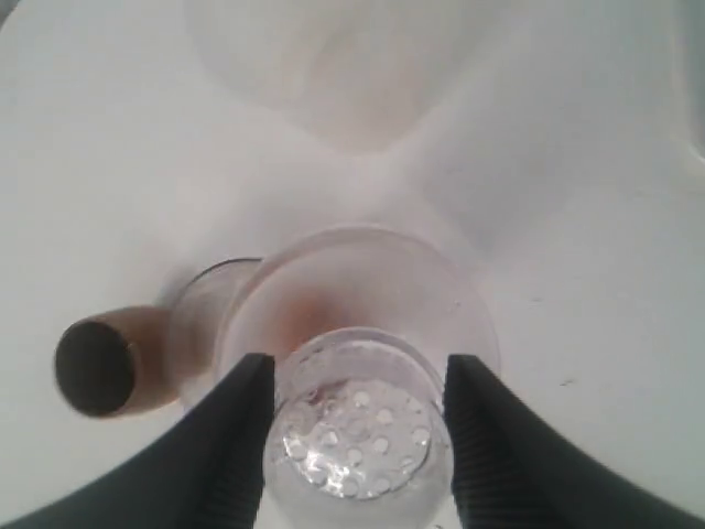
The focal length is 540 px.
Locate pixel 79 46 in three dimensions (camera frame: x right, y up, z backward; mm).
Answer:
(-233, 166, -470)

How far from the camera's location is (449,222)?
0.37 metres

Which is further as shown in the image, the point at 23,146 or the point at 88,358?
the point at 23,146

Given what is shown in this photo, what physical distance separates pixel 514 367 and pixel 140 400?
0.24 m

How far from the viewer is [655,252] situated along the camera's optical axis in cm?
33.4

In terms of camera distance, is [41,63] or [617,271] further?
[41,63]

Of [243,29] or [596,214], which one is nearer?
[596,214]

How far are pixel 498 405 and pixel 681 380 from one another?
294 mm

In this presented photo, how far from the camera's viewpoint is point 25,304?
1.543ft

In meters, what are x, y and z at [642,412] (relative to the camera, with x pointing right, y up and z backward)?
(0.177, -0.105, -0.333)

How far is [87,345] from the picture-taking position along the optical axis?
1.205 ft

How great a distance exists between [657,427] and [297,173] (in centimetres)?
28.6

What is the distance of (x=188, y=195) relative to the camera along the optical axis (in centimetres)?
42.9

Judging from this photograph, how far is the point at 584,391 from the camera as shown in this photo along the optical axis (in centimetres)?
34.1

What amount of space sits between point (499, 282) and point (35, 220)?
0.39 meters

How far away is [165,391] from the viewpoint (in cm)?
36.2

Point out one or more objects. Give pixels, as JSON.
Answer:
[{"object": "measuring cup", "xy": [204, 332]}]

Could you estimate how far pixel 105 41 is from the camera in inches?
18.20
